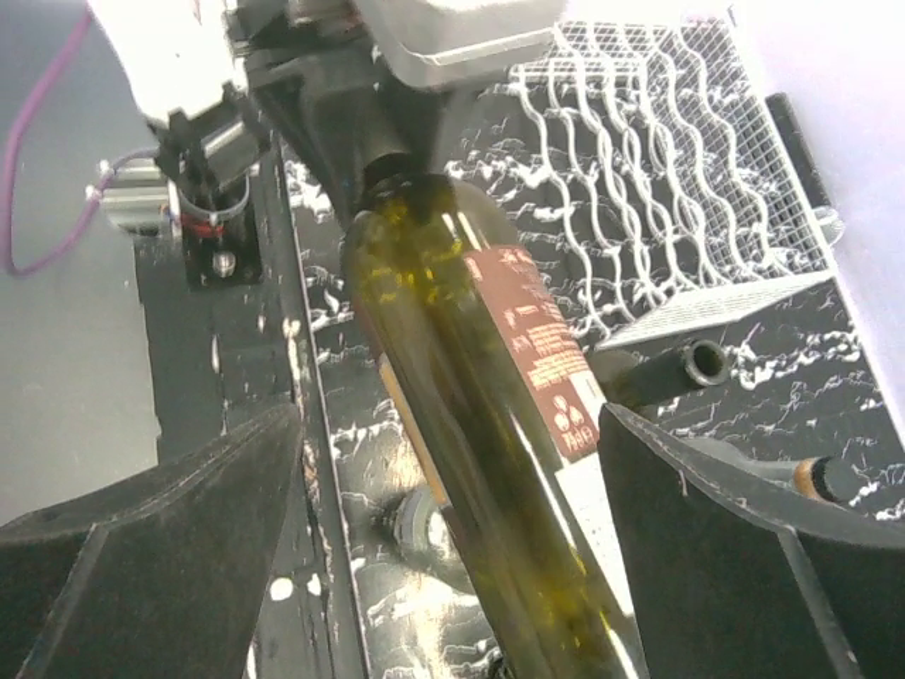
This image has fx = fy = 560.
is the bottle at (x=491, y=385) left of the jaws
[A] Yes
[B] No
B
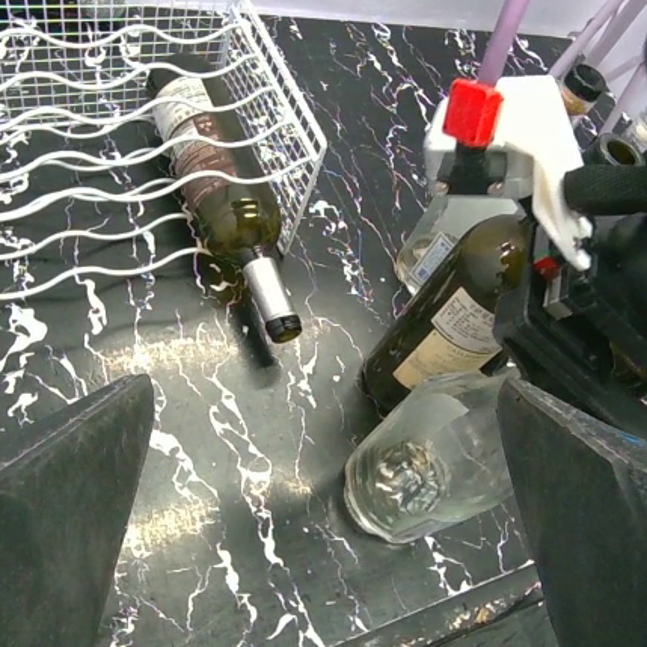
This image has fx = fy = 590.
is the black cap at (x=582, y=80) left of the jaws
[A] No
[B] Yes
A
